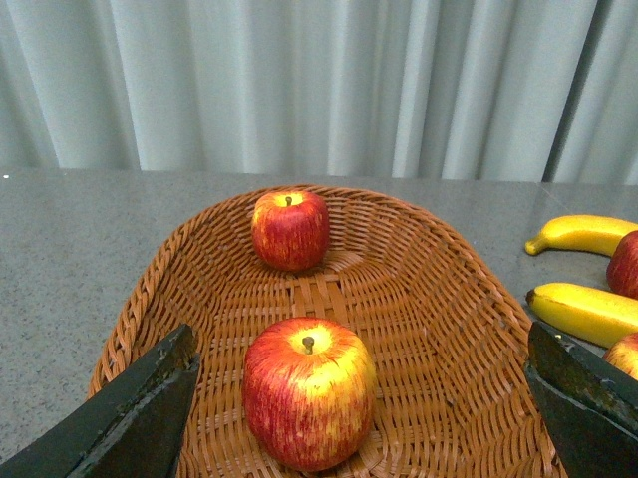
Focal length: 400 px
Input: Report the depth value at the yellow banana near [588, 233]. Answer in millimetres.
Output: 430
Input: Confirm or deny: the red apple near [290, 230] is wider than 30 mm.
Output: yes
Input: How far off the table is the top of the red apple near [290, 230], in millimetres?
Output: 83
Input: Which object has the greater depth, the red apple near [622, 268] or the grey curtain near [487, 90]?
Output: grey curtain
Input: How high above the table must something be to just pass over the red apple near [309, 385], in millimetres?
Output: 82
